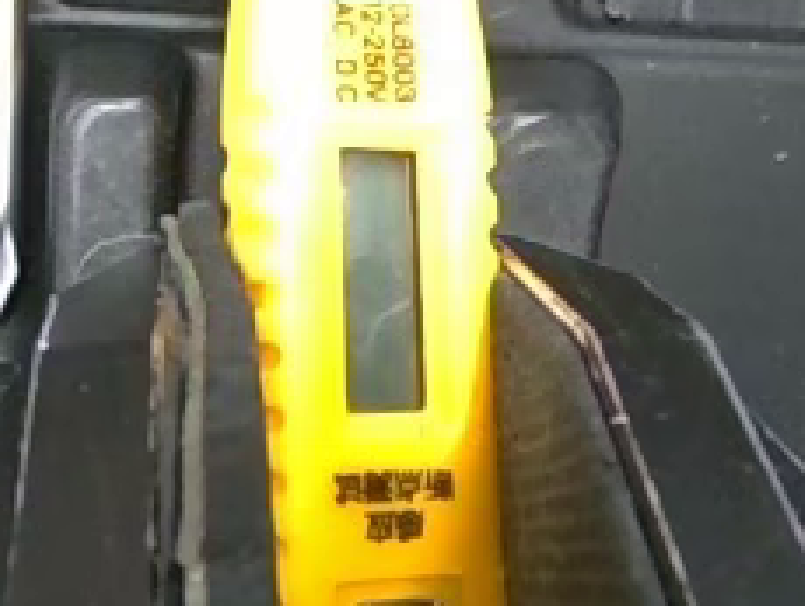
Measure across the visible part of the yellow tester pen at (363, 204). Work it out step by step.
Real size ~ 1.8 cm
Edges: (225, 211), (495, 198)
Size in the image = sqrt((495 - 225)**2 + (211 - 198)**2) = 270 px
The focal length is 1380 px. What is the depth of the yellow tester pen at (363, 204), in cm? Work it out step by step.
Depth = focal length * real size / size in the image = 1380 * 1.8 / 270 = 9.2 cm
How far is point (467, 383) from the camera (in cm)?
9.0
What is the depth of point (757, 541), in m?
0.064
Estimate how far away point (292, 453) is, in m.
0.088
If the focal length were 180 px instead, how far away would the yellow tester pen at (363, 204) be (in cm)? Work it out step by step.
Depth = focal length * real size / size in the image = 180 * 1.8 / 270 = 1.2 cm
